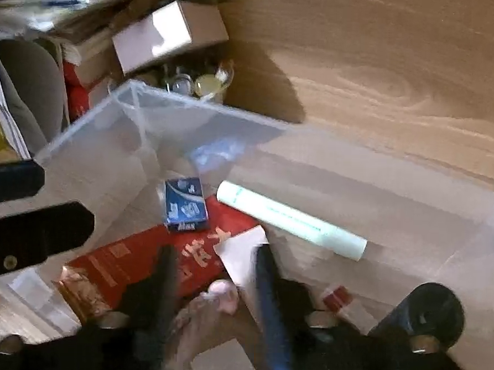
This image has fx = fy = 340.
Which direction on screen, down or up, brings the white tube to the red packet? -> down
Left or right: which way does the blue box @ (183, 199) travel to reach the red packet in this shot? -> left
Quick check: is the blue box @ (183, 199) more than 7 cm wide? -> no
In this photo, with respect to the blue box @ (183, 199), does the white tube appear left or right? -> right
